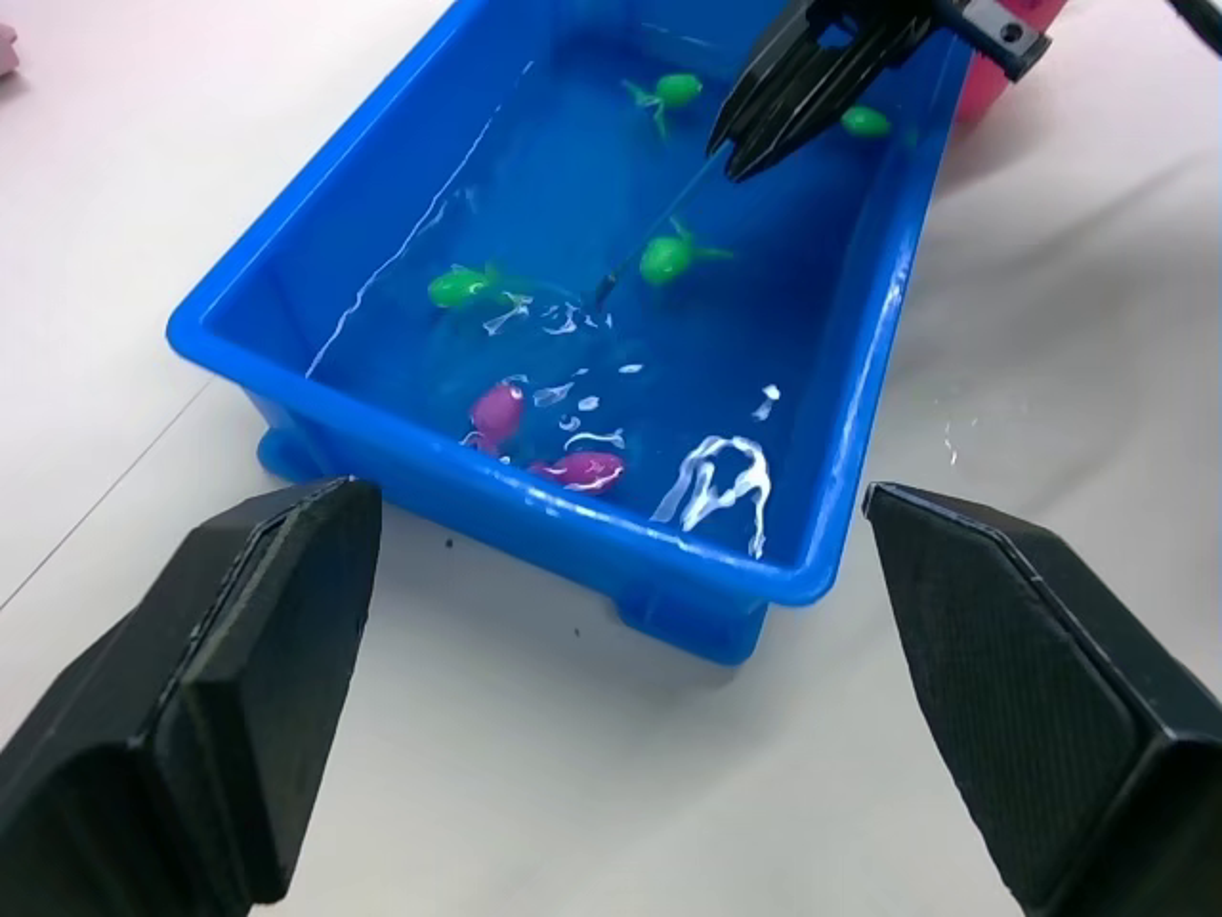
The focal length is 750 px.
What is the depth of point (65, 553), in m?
0.26
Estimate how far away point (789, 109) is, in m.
0.24
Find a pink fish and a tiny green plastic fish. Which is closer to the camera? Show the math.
Pink fish: at (499, 409), depth ≈ 26.0 cm
Tiny green plastic fish: at (676, 90), depth ≈ 33.8 cm
Compare the depths: 26.0 < 33.8
Closer to the camera: pink fish
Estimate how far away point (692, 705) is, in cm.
23.9
